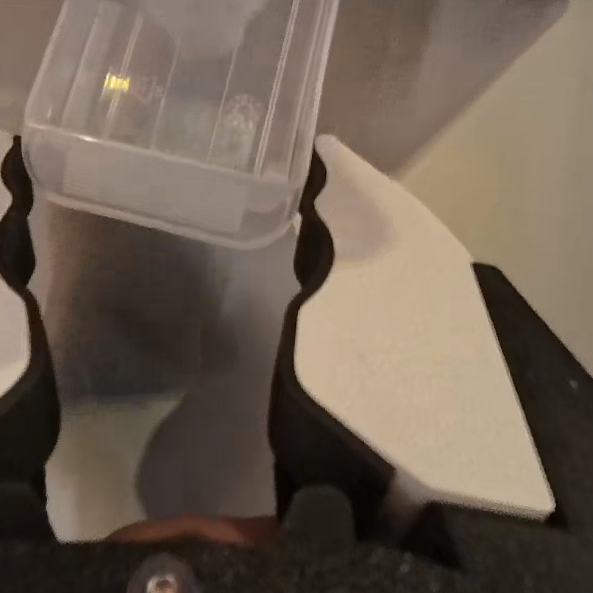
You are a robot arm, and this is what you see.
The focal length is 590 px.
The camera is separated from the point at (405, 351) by 83 millimetres.
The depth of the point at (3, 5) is 154 millimetres.
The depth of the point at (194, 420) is 151 millimetres.
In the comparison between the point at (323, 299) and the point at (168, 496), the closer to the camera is the point at (323, 299).
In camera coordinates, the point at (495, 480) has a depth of 72 millimetres.
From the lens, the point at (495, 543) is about 67 millimetres away.
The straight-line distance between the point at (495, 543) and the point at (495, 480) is 7 millimetres.
